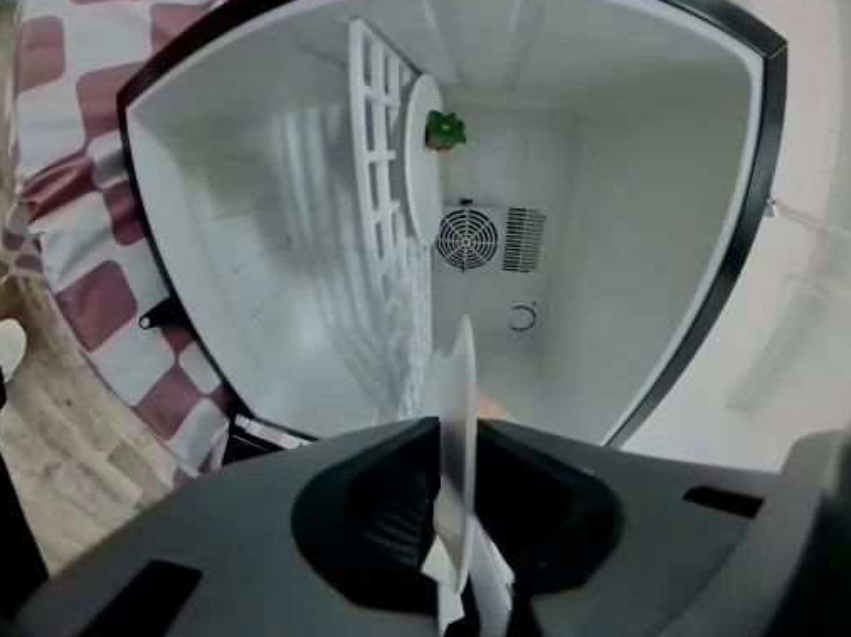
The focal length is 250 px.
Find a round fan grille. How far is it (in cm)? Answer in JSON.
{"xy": [470, 234], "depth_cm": 30.9}
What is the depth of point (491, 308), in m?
0.38
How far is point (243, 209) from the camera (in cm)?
23.5
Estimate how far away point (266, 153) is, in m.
0.25
